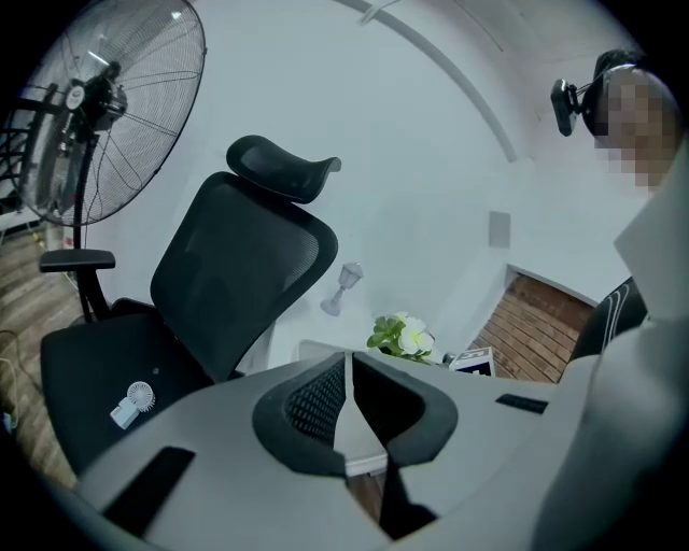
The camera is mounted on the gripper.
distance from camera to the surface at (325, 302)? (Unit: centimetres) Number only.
53.4
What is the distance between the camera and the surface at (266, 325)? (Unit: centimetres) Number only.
30.6
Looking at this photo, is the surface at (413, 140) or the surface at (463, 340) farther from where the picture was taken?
surface at (463, 340)
